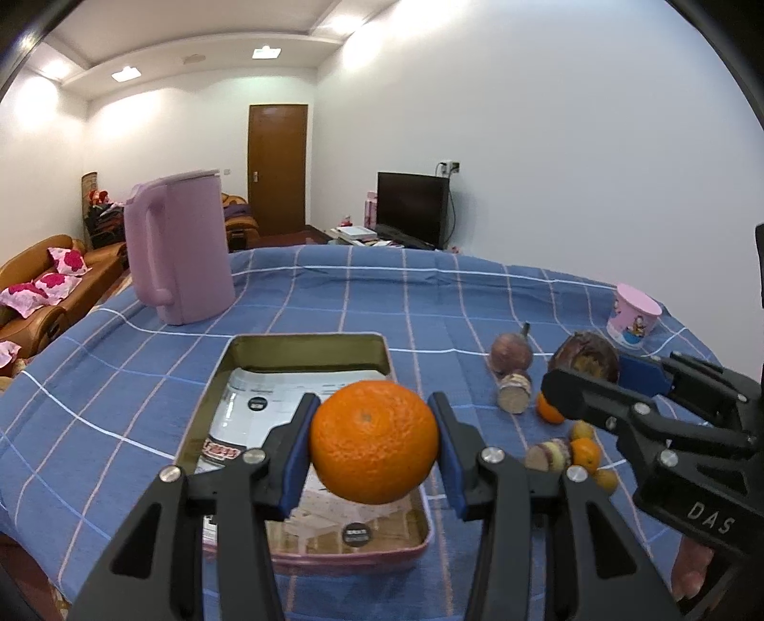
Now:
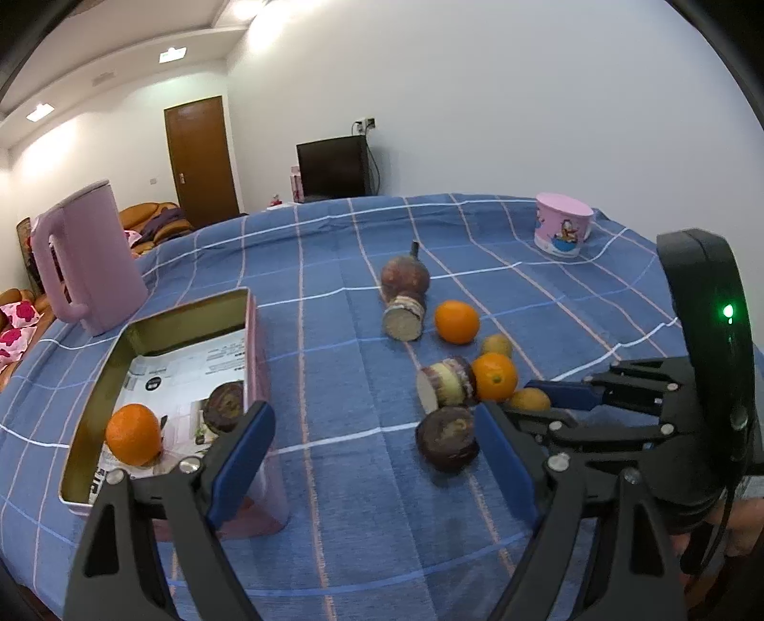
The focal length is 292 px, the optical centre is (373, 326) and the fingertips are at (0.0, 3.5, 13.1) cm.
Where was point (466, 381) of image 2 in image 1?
[568, 459]
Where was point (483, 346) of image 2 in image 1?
[574, 428]
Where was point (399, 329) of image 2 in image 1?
[510, 403]
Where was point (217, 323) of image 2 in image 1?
[338, 358]
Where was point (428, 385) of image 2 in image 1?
[543, 459]
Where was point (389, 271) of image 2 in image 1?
[503, 345]
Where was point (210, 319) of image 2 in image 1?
[332, 352]
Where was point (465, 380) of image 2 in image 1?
[568, 458]
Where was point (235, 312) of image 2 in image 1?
[360, 353]
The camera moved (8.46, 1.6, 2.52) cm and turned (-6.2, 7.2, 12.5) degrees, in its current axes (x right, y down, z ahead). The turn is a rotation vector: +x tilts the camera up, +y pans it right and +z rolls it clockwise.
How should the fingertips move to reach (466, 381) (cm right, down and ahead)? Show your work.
Same point in image 1: (568, 459)
Lens distortion: too large to triangulate
Depth ~ 17.0 cm
Right of the camera ~ 5.7 cm
Down from the camera ~ 3.3 cm
From the fingertips = (right, down, depth) - fingertips = (5.7, 3.3, 17.0) - (0.0, 3.5, 13.1) = (5.7, -0.2, 3.9) cm
Would closing now pinch that exact spot? no
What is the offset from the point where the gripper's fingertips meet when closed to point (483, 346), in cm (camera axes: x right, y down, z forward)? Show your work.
Same point in image 1: (574, 428)
Lens distortion: too large to triangulate
Depth ~ 21.1 cm
Right of the camera ~ 8.4 cm
Down from the camera ~ 1.5 cm
From the fingertips = (right, down, depth) - fingertips = (8.4, 1.5, 21.1) - (0.0, 3.5, 13.1) = (8.4, -2.0, 8.0) cm
Would closing now pinch that exact spot? no
